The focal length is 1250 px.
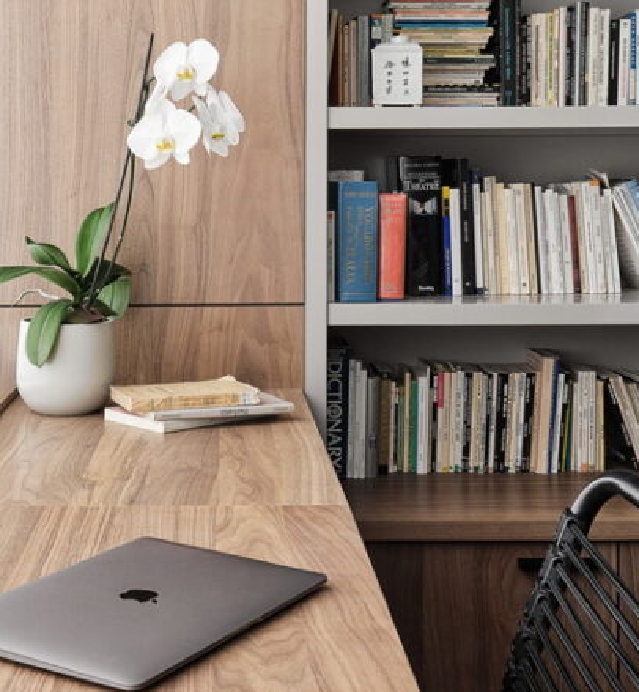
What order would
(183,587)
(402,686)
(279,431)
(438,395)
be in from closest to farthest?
(402,686)
(183,587)
(279,431)
(438,395)

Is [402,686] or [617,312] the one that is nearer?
[402,686]

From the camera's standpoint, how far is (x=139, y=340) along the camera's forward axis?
96.3 inches

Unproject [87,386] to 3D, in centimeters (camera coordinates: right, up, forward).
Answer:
(-40, -6, 224)

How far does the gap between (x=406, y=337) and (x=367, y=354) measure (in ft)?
0.30

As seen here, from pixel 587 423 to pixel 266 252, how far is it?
0.73 m

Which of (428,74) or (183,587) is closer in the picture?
(183,587)

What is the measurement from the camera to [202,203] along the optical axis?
2402 millimetres

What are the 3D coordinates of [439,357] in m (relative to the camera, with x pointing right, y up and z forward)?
(0.26, -0.02, 2.71)

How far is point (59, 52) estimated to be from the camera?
7.81ft

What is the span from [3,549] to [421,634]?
996 mm

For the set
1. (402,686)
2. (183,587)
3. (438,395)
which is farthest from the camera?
(438,395)

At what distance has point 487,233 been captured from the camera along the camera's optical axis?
2465 millimetres

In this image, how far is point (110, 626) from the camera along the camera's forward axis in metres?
1.22

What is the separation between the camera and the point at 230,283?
242 centimetres

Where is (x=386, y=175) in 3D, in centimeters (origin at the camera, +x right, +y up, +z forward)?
(14, 37, 266)

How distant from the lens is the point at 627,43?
2406 mm

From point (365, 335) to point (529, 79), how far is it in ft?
2.15

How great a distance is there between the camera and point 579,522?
129 cm

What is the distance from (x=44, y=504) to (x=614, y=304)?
1138 mm

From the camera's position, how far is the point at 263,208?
2394mm

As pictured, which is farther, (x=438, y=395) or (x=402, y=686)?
(x=438, y=395)

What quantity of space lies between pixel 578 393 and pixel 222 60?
37.8 inches
